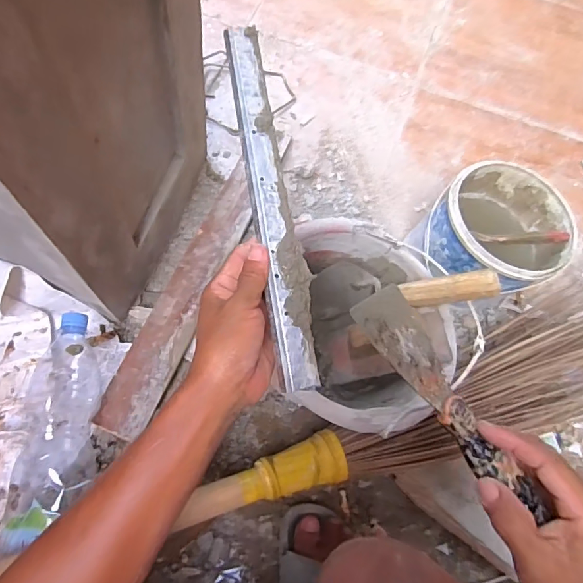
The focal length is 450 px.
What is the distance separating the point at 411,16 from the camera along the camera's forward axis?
3.240 ft

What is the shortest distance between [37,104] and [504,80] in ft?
3.134

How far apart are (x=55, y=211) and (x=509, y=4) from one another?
1119 mm

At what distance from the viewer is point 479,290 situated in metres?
0.525

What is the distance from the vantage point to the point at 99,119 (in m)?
0.397

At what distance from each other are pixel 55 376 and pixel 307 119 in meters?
0.644

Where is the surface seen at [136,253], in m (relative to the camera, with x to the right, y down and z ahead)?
(-0.218, -0.055, 0.600)

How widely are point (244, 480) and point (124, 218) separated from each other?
333mm

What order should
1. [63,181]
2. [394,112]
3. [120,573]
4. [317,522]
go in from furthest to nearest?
[394,112] → [317,522] → [63,181] → [120,573]

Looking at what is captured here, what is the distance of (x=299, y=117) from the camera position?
876 millimetres

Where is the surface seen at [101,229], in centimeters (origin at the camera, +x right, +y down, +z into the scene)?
(-20.7, -6.9, 46.1)

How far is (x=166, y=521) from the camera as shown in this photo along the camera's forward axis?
0.308m

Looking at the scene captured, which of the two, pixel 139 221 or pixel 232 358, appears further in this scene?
pixel 139 221

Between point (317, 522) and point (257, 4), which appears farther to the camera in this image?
point (257, 4)

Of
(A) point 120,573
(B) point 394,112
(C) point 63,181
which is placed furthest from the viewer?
(B) point 394,112

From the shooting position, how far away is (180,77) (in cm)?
54.5

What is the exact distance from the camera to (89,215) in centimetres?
42.3

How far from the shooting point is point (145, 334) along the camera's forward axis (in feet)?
2.019

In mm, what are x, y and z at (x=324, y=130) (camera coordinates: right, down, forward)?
(60, -320, 867)

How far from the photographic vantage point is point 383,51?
3.116 feet

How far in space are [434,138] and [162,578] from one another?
2.803 feet

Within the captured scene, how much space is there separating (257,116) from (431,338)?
33.4 centimetres
